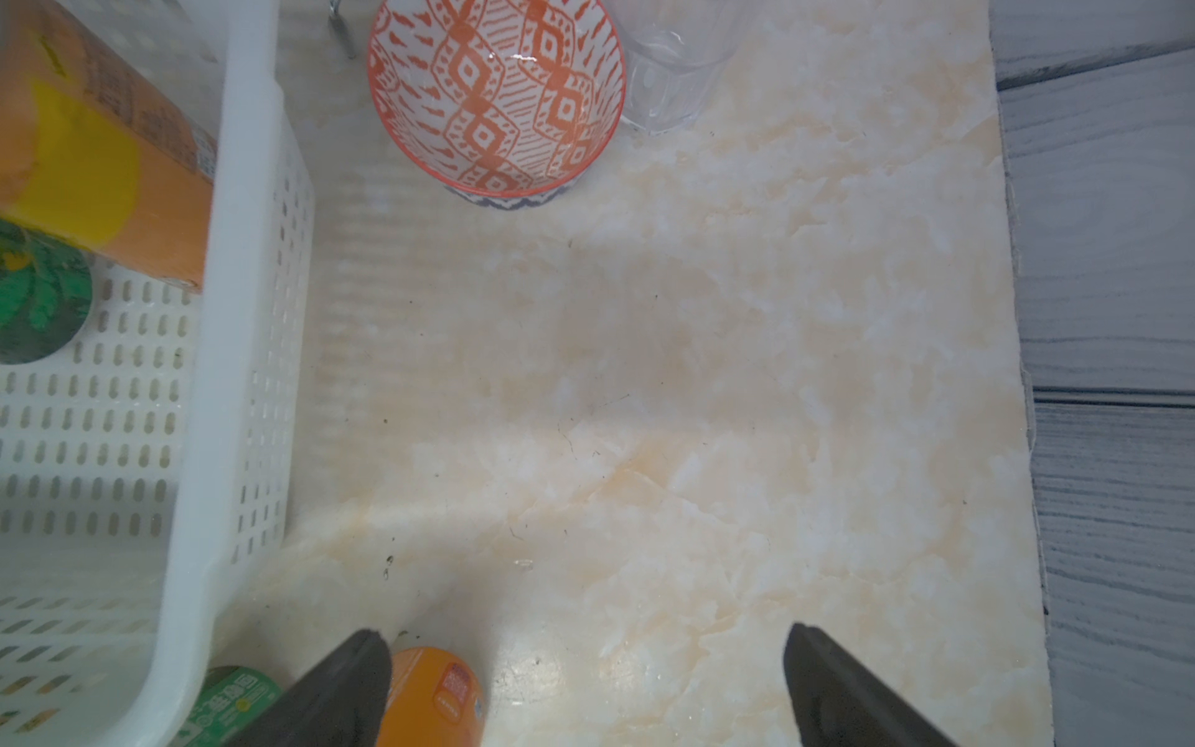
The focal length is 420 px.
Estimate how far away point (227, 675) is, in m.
0.197
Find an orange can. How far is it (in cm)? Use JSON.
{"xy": [433, 704], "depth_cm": 17.8}
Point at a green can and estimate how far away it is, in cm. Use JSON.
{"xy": [238, 693], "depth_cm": 18.8}
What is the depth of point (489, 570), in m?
0.224
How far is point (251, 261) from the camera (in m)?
0.126
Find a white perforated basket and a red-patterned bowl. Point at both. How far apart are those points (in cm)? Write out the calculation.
White perforated basket: pixel (147, 426), depth ≈ 21.1 cm
Red-patterned bowl: pixel (495, 79), depth ≈ 23.1 cm
Offset across the image ≈ 24.7 cm
Depth offset = 23.1 - 21.1 = 2.0 cm
Distance = sqrt(offset across the image^2 + depth offset^2) = sqrt(24.7^2 + 2.0^2) = 24.8 cm
